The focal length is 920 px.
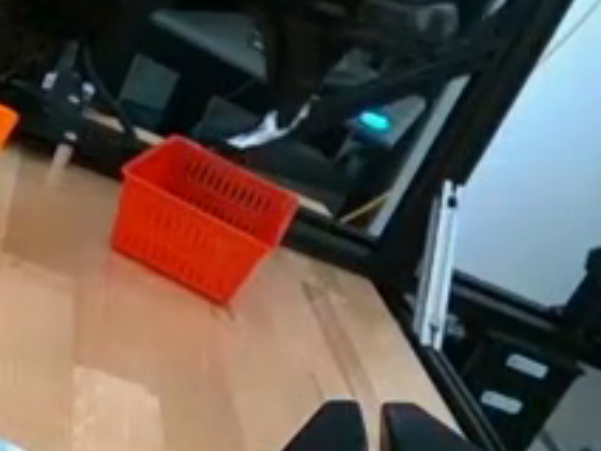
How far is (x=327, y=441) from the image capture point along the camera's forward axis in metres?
0.092

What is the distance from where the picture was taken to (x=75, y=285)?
55.3cm

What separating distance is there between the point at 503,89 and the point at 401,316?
0.684 ft

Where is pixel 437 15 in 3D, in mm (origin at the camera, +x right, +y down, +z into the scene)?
(77, -118, 530)

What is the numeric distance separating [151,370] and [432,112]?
1.330 feet

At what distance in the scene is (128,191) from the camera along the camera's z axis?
608 millimetres

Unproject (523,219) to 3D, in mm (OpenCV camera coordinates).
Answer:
(663, -14, 2787)

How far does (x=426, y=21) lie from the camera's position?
52.8 cm

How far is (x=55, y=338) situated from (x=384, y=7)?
25.7cm

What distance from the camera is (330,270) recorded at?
2.699 ft

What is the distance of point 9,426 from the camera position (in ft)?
1.299

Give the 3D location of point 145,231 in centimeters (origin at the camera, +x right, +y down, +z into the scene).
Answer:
(-10.5, 0.4, 61.7)

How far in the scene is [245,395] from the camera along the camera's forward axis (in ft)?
1.730

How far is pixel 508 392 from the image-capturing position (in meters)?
1.014

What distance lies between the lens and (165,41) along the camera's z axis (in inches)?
51.20
